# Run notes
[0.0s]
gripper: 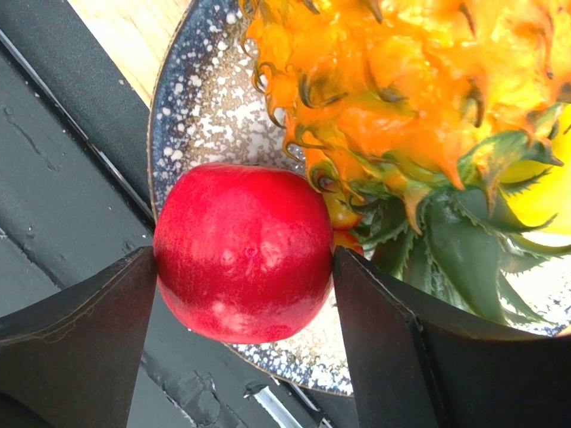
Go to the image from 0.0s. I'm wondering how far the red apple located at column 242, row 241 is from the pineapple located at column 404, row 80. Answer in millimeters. 68 millimetres.
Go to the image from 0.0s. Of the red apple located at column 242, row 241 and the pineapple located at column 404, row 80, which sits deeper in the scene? The red apple.
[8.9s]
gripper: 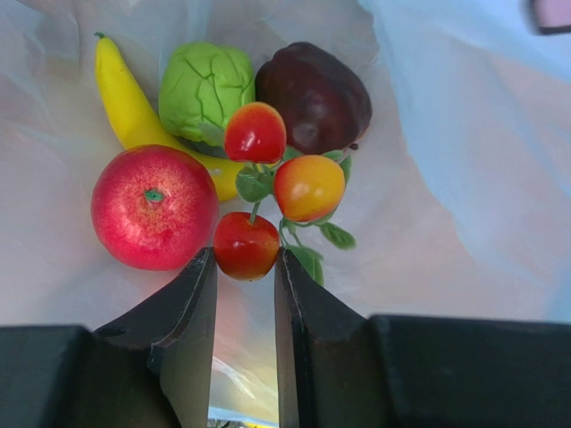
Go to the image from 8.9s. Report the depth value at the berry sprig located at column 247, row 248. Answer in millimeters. 132 millimetres.
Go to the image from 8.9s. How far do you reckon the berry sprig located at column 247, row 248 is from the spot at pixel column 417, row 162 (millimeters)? 217 millimetres.
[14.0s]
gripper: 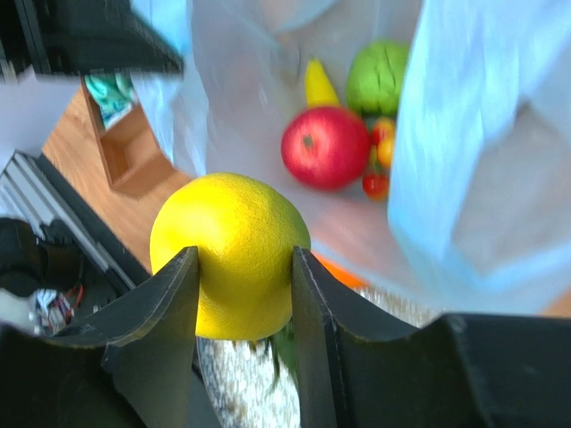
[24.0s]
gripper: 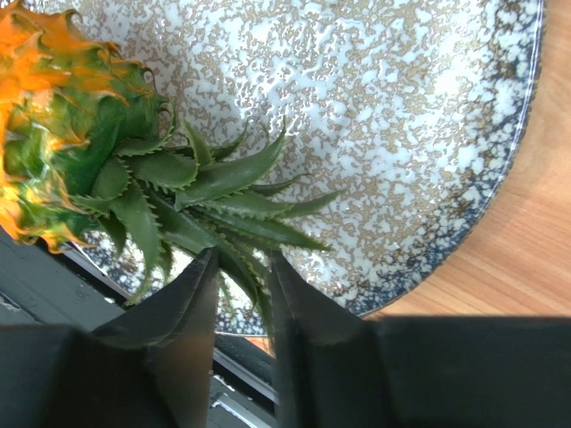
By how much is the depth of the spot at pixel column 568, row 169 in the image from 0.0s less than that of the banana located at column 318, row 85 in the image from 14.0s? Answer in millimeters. 252 millimetres.
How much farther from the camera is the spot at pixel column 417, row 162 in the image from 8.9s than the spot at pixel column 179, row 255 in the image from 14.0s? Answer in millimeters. 181 millimetres.
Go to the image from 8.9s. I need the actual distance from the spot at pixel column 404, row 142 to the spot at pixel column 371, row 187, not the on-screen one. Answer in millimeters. 45 millimetres.
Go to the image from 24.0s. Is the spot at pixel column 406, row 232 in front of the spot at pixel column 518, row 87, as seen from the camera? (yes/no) No.
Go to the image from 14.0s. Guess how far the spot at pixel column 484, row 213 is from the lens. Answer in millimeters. 321 millimetres.
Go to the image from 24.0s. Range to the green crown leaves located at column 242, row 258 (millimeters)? 148 millimetres.
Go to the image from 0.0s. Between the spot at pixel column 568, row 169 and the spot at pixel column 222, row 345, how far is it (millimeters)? 193 millimetres.
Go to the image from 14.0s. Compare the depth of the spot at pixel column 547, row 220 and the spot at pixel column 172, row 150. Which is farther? The spot at pixel column 547, row 220.
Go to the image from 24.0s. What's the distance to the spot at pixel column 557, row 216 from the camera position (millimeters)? 179 millimetres.
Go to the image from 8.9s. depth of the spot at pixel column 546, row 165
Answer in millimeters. 318 millimetres.
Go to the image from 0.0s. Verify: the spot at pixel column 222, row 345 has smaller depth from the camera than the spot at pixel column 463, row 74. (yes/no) No.
